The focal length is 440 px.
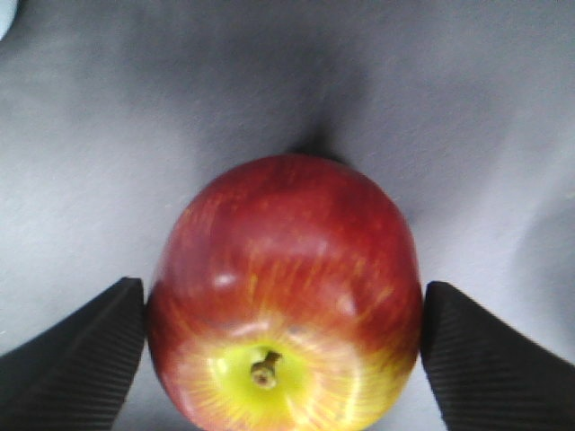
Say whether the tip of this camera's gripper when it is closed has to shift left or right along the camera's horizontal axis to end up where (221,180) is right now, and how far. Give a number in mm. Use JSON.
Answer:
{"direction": "left", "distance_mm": 19}

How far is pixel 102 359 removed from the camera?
9.3 centimetres

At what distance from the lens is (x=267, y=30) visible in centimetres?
15.8

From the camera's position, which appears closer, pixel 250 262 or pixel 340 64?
pixel 250 262

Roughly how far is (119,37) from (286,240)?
4.34 inches

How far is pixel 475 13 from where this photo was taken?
14.9 centimetres

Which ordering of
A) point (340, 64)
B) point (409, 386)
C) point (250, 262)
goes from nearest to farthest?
point (250, 262) → point (340, 64) → point (409, 386)

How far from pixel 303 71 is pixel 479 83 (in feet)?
0.201

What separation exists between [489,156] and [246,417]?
0.395 feet

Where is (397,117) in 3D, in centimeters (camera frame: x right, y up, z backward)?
(4.0, 3.1, -16.2)

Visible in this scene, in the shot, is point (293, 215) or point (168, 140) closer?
point (293, 215)

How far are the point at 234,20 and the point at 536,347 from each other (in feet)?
0.442

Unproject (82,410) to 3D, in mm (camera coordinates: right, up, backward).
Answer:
(-39, -40, -85)

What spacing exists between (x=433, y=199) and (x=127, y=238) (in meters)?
0.128

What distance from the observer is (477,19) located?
0.150m

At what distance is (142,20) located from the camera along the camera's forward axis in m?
0.162

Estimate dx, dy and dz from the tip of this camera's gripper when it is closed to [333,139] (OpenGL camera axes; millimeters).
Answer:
(17, 53, -47)

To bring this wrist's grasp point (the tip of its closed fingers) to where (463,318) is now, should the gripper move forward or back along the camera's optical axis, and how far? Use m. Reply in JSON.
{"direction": "back", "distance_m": 0.022}

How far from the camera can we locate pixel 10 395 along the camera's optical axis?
0.065 metres

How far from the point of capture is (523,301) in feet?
0.586

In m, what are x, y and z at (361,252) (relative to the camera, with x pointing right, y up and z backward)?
(0.017, -0.012, -0.107)

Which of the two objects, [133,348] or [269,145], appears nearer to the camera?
[133,348]

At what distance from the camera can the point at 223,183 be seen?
124 mm

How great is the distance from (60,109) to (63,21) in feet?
0.109

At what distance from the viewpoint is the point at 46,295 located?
20.7 cm

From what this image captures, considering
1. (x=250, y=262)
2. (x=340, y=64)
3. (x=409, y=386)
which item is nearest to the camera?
(x=250, y=262)

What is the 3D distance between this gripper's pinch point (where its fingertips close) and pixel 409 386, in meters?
0.107
